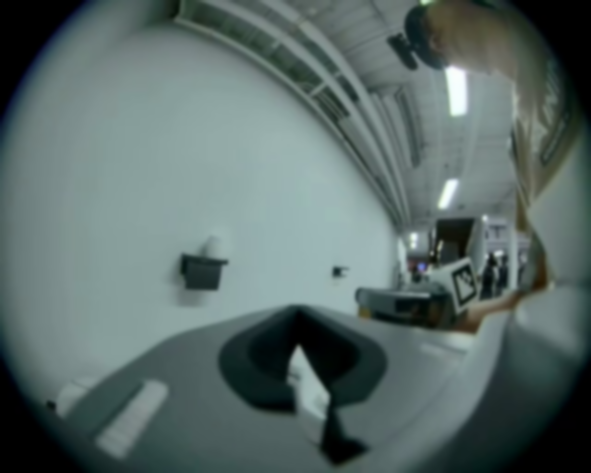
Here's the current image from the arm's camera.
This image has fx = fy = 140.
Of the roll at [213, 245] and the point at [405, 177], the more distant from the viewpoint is the point at [405, 177].
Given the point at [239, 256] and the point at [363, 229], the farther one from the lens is the point at [363, 229].
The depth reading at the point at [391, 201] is 2.728m.
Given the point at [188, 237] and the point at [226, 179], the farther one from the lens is the point at [226, 179].
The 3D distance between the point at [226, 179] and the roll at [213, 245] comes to 0.323m.
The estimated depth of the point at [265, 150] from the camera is 0.747m.
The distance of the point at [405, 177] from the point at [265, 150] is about 2.615m.
